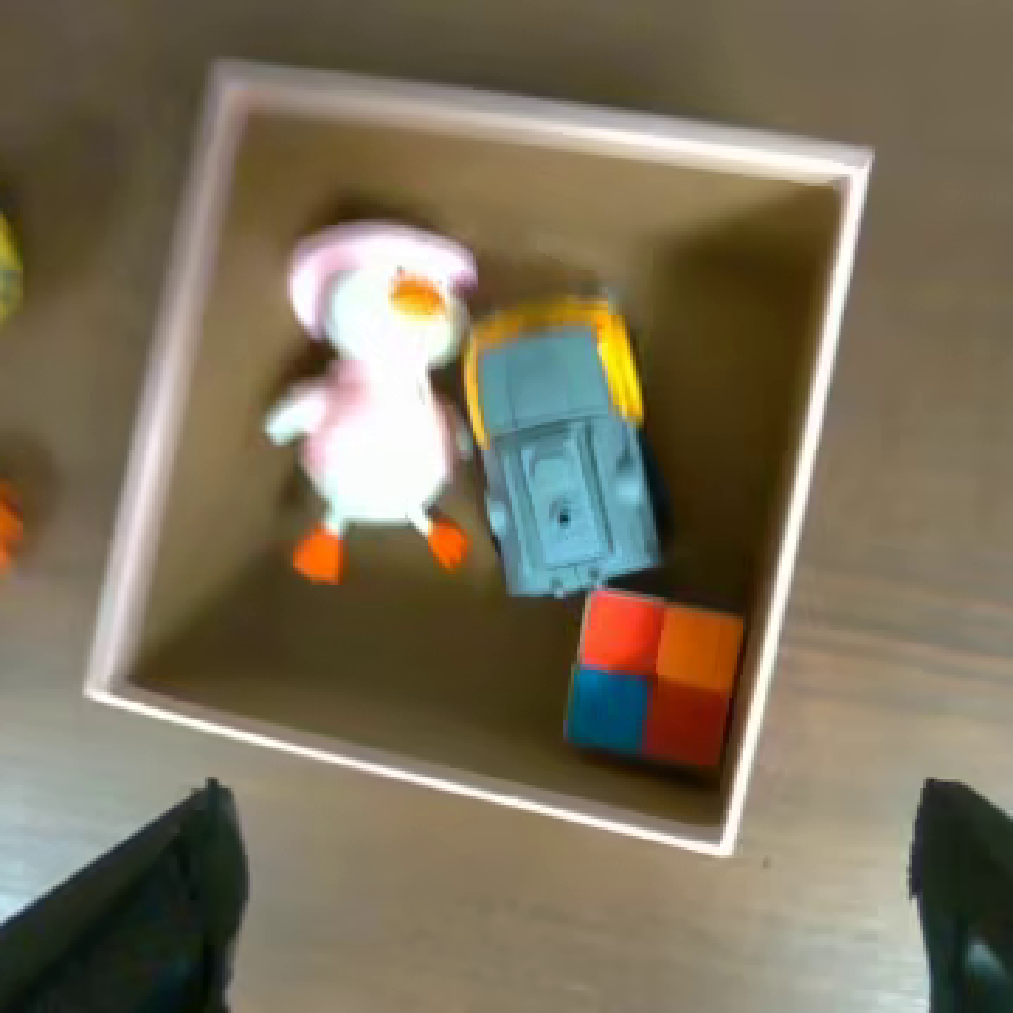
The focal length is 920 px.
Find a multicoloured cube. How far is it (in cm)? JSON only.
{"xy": [659, 651], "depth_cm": 28.8}
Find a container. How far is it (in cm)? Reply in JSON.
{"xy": [389, 673], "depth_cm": 35.4}
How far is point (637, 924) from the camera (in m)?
0.339
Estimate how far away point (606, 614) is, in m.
0.293
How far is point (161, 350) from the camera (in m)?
0.270
